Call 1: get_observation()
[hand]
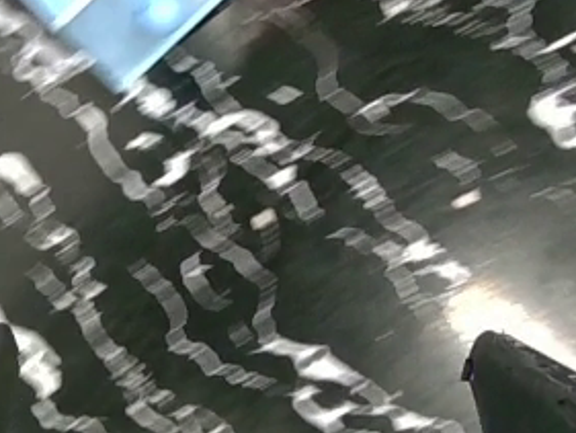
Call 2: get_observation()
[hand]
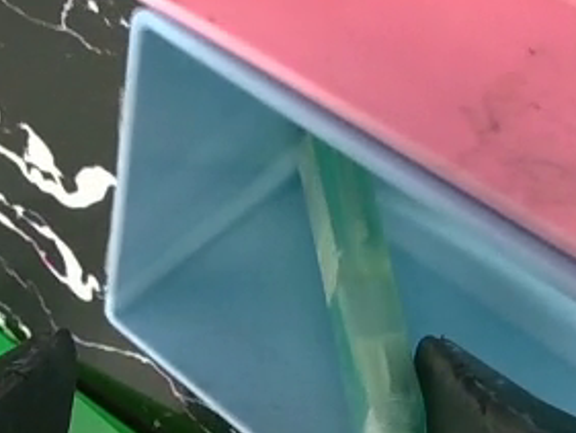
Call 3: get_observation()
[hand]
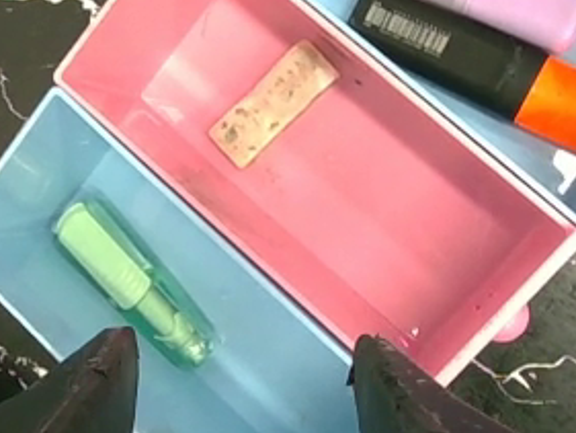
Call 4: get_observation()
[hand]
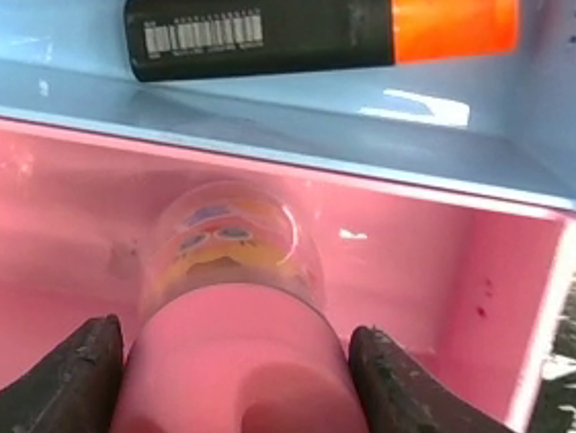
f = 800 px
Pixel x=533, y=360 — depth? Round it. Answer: Estimated at 18 centimetres.
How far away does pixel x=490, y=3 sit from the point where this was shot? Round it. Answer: It's 21 centimetres away.
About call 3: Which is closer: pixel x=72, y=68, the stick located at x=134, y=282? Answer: The nearer one is pixel x=72, y=68.
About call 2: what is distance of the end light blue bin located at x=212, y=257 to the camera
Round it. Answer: I'd estimate 18 centimetres.
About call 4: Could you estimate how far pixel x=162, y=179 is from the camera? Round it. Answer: 25 centimetres from the camera.
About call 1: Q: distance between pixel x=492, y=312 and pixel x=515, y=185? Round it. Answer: Around 6 centimetres, point to point.
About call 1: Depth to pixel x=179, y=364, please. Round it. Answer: Close to 35 centimetres.
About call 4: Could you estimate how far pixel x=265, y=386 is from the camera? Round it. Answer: That's 12 centimetres.
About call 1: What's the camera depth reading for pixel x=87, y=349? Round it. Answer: 36 centimetres or so.
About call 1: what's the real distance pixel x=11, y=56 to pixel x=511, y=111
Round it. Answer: roughly 24 centimetres
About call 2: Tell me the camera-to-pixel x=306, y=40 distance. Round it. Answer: The depth is 12 centimetres.
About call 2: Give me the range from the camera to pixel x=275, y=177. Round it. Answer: About 19 centimetres from the camera.
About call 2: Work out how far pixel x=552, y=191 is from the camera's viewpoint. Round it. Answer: It's about 11 centimetres away.
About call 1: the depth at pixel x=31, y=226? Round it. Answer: 37 centimetres, roughly.
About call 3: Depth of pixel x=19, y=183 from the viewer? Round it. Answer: I'd say 30 centimetres.
